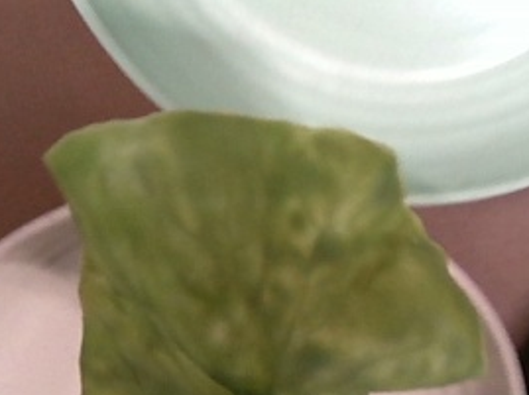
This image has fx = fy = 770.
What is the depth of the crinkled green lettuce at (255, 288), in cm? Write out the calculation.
Actual size ≈ 8.4 cm
Edge pixels: (81, 234), (483, 359)
Apparent size = √((483 − 81)² + (359 − 234)²) = 421 px
Depth = focal length × actual size ÷ apparent size = 770 × 8.4 ÷ 421 = 15.4 cm
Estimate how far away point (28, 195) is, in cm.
22.3
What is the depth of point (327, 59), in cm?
21.0
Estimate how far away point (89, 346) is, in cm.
15.6
